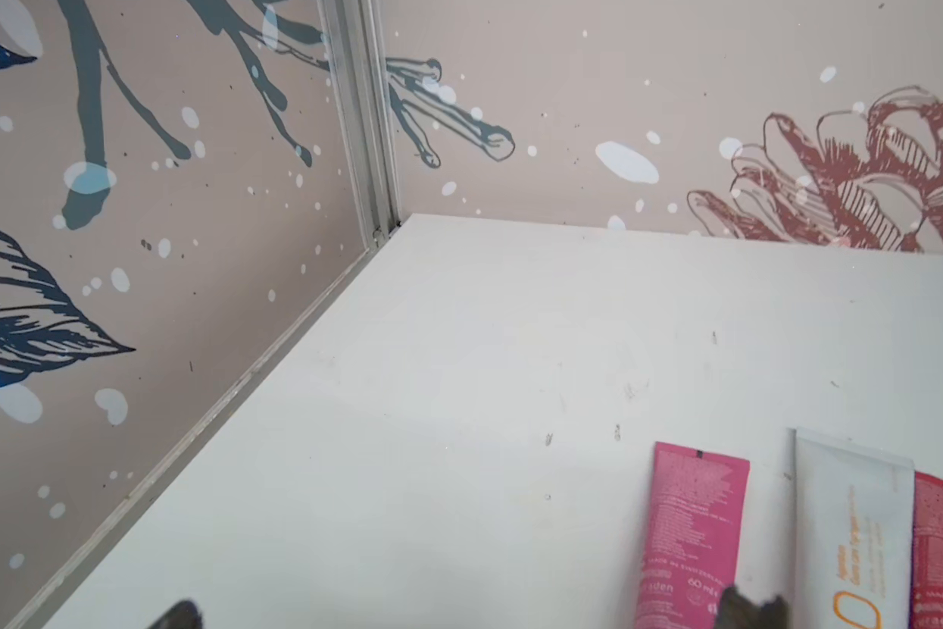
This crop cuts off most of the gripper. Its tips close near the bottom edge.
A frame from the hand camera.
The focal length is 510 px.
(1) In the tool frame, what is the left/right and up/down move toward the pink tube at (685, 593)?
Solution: right by 93 mm, down by 91 mm
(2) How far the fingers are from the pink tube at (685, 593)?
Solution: 150 mm
